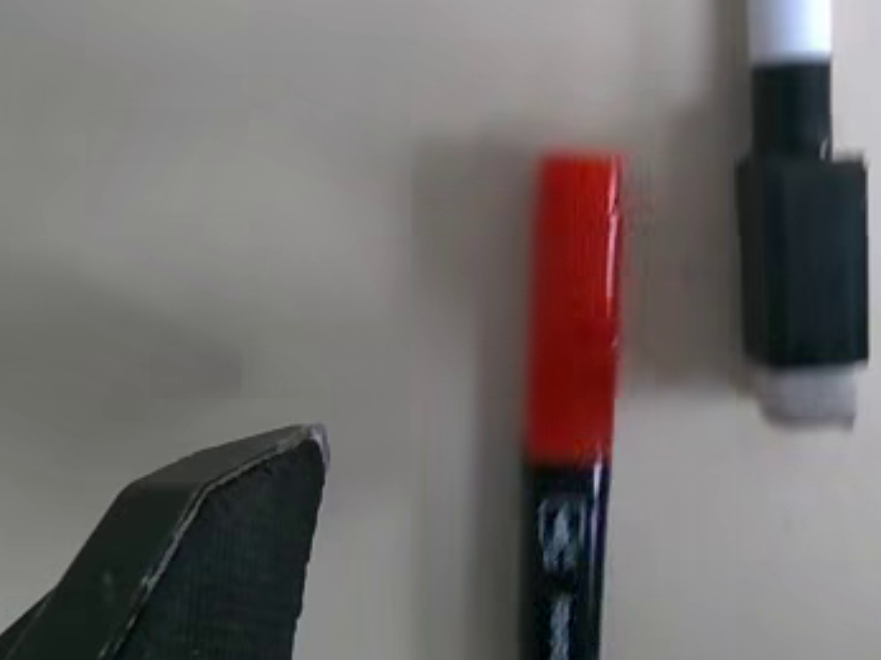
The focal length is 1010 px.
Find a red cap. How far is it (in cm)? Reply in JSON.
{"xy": [577, 211], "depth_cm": 10.8}
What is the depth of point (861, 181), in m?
0.108
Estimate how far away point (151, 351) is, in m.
0.106
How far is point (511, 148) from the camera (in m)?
0.107
